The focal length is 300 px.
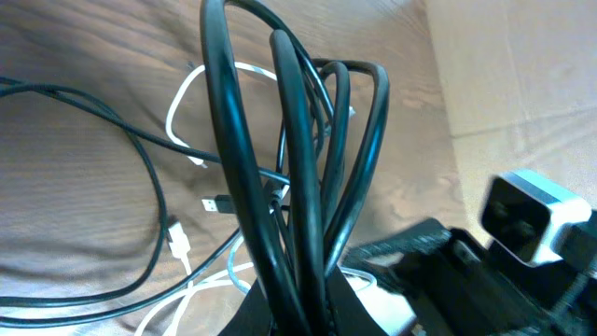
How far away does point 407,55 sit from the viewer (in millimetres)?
679

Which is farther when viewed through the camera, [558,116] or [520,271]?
[558,116]

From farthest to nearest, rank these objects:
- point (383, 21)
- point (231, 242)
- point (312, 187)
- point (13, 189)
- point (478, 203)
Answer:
point (478, 203), point (383, 21), point (231, 242), point (13, 189), point (312, 187)

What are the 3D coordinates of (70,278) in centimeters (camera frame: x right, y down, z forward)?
(-15.0, 7.2, 19.5)

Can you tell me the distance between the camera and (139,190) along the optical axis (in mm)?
234

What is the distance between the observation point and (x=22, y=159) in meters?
0.19

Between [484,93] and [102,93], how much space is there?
81.9 cm

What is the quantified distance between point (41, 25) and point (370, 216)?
0.42 m

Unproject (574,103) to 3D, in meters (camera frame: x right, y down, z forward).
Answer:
(0.590, -0.141, 0.647)

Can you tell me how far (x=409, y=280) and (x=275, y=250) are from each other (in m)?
0.20

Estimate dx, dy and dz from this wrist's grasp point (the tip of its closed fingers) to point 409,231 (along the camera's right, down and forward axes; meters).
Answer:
(0.078, 0.011, 0.119)

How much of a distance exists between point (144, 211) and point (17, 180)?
77 millimetres

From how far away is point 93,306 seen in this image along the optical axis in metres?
0.20

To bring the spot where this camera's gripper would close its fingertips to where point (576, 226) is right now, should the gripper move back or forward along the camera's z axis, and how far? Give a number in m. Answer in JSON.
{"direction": "forward", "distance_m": 0.059}

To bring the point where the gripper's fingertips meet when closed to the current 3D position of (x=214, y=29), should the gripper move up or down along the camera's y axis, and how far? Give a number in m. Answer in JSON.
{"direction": "up", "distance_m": 0.064}

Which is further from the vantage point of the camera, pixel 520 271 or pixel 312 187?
pixel 520 271

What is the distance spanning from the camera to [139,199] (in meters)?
0.23

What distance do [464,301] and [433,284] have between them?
0.080ft

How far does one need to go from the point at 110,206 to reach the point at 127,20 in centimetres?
15.2

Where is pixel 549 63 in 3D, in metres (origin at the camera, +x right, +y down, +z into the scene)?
(0.554, -0.233, 0.667)

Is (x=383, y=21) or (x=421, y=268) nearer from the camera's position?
(x=421, y=268)

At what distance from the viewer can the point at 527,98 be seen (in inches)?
27.52

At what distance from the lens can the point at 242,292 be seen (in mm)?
286

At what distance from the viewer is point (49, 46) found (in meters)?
0.21

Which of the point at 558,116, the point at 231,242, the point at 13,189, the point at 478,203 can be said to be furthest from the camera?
the point at 478,203

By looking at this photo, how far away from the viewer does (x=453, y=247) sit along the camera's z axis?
0.714 ft

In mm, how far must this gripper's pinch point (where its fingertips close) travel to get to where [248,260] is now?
214
